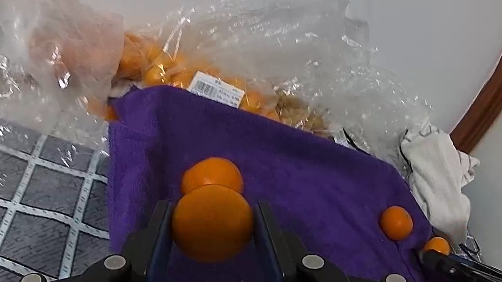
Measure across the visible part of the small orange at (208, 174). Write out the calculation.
True size: about 3.9 cm
Edges: (182, 175), (240, 174)
Apparent size = sqrt((240 - 182)^2 + (175 - 174)^2) = 58 px
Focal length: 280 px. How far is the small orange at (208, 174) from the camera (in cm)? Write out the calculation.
Distance from the camera = focal length * true size / apparent size = 280 * 3.9 / 58 = 18.8 cm
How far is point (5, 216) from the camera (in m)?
0.13
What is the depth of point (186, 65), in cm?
31.3
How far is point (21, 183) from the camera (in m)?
0.15
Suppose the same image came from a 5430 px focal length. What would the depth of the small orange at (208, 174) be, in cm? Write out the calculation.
Distance from the camera = focal length * true size / apparent size = 5430 * 3.9 / 58 = 365.1 cm
